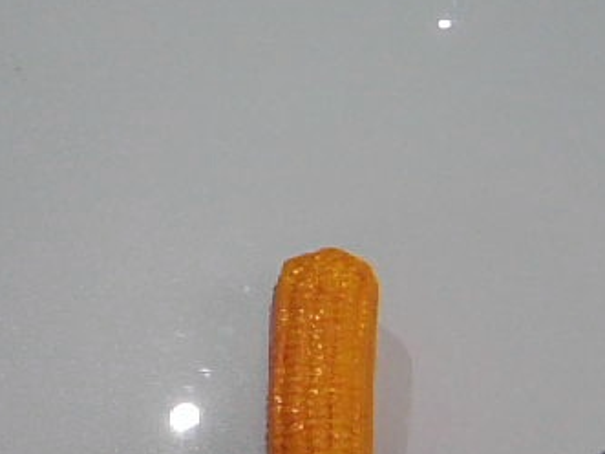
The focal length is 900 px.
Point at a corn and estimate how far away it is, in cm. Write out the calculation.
Location: (326, 291)
Edges: (268, 408), (371, 412)
Apparent size = sqrt((371 - 268)^2 + (412 - 408)^2) = 103 px
Real size ≈ 4.0 cm
Depth = focal length * real size / apparent size = 900 * 4.0 / 103 = 35.0 cm
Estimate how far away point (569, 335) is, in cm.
40.4
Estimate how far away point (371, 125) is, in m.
0.492
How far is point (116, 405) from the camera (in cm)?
39.5
